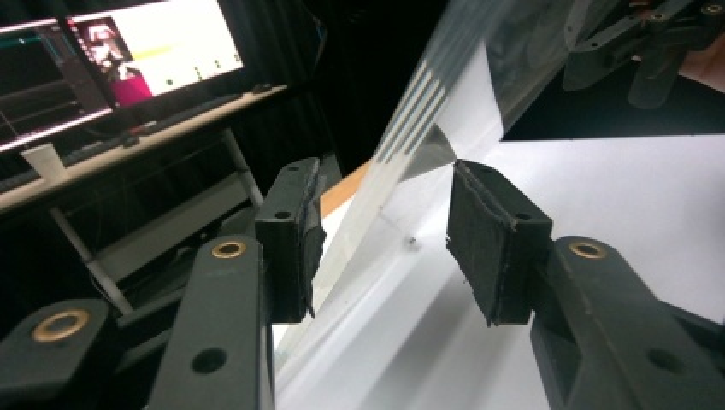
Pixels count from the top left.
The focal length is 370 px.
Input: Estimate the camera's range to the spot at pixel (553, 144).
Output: 0.53 m
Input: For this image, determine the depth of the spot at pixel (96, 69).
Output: 1.42 m
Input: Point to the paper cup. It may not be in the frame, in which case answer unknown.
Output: (41, 159)
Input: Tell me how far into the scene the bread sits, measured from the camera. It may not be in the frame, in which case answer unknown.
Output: unknown
